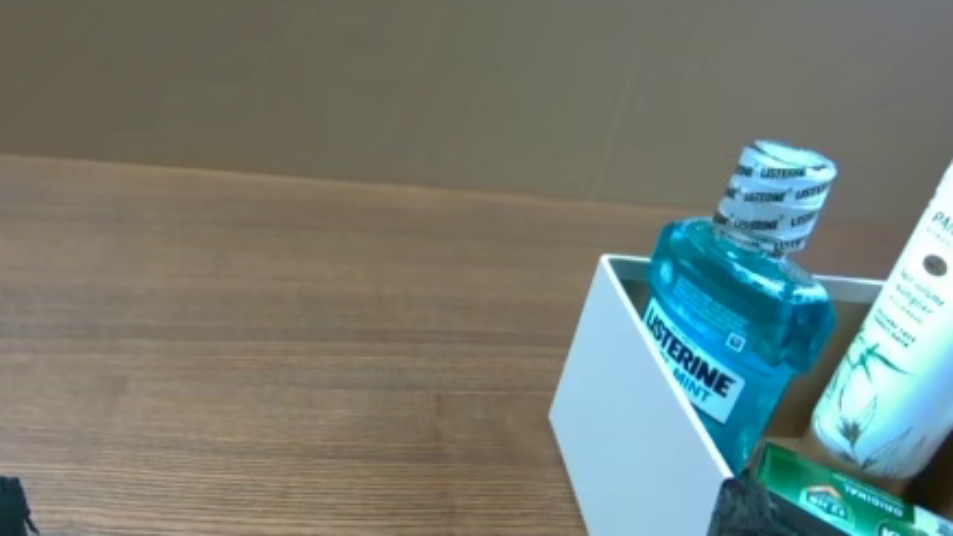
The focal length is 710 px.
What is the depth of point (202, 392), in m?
0.37
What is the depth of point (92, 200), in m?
0.54
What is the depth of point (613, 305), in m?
0.30
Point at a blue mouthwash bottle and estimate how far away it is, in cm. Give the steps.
Pixel: (737, 316)
Edges: (660, 235), (824, 344)
Size in the image = √((824 − 660)² + (344 − 235)²) = 197 px
Physical size ≈ 7.3 cm
Depth = focal length × physical size / size in the image = 710 × 7.3 / 197 = 26.3 cm
